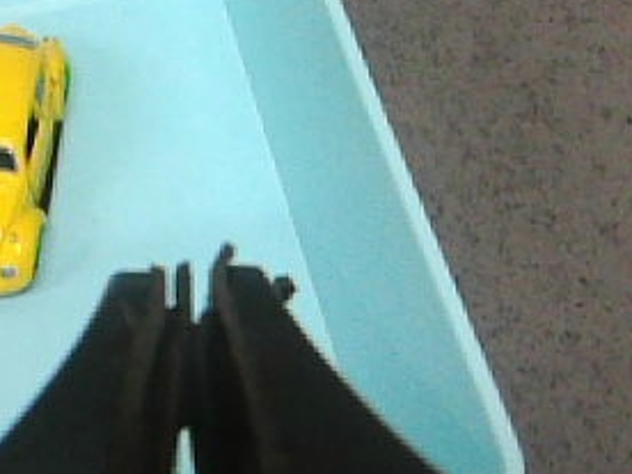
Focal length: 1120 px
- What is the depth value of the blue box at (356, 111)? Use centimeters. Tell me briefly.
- The depth of the blue box at (356, 111) is 30.8 centimeters.
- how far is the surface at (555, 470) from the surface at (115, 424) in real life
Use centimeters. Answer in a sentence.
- The segment joining the surface at (115, 424) and the surface at (555, 470) has a length of 29.8 centimeters.
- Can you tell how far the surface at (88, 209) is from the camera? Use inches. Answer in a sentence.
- In camera coordinates, the surface at (88, 209) has a depth of 15.4 inches.
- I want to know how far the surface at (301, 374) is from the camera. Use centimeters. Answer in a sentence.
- From the viewpoint of this photo, the surface at (301, 374) is 9.8 centimeters away.
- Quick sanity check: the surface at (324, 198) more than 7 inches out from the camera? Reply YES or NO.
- YES.
